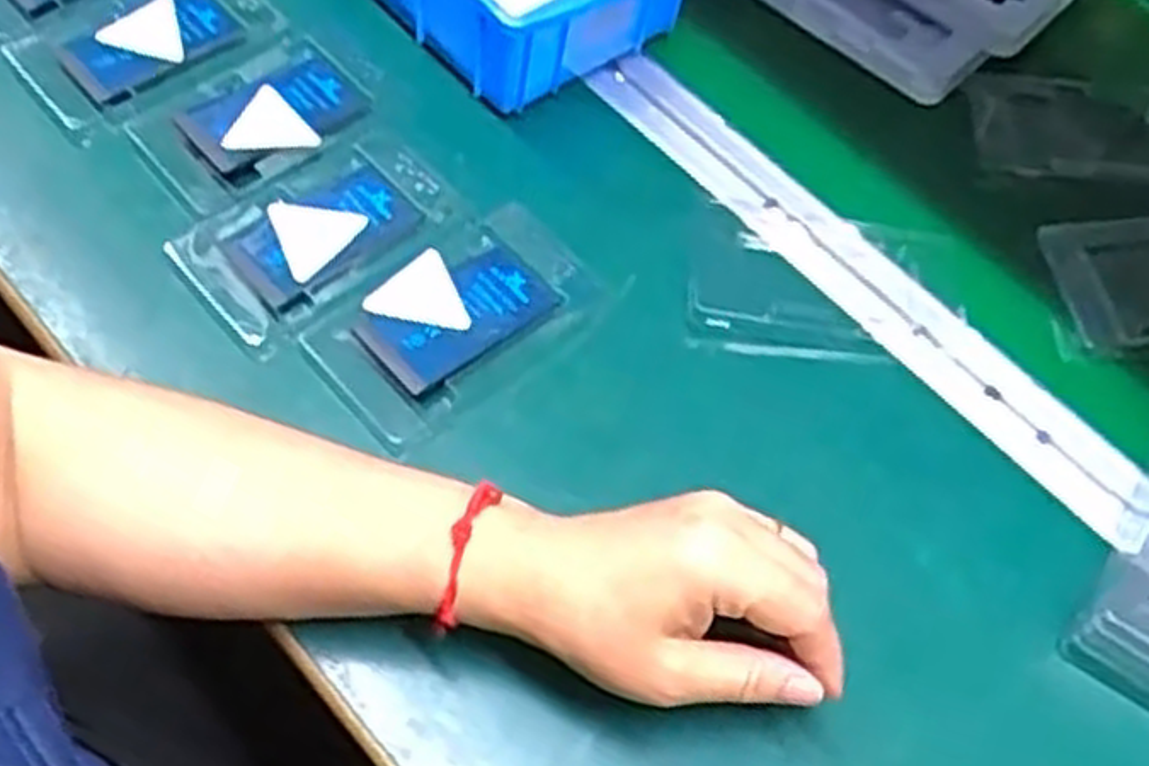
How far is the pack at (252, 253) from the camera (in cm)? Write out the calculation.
Edge pixels: (206, 307), (421, 161)
Real size ≈ 12.3 cm
Size in the image = sqrt((421 - 206)^2 + (307 - 161)^2) = 260 px
Focal length ≈ 1180 px
Distance = focal length * real size / size in the image = 1180 * 12.3 / 260 = 55.8 cm
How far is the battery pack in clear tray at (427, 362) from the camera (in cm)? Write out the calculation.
Edge pixels: (346, 406), (568, 246)
Real size ≈ 12.5 cm
Size in the image = sqrt((568 - 346)^2 + (406 - 246)^2) = 274 px
Distance = focal length * real size / size in the image = 1180 * 12.5 / 274 = 53.8 cm
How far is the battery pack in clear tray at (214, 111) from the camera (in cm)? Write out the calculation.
Edge pixels: (157, 175), (344, 69)
Real size ≈ 10.8 cm
Size in the image = sqrt((344 - 157)^2 + (175 - 69)^2) = 215 px
Distance = focal length * real size / size in the image = 1180 * 10.8 / 215 = 59.3 cm
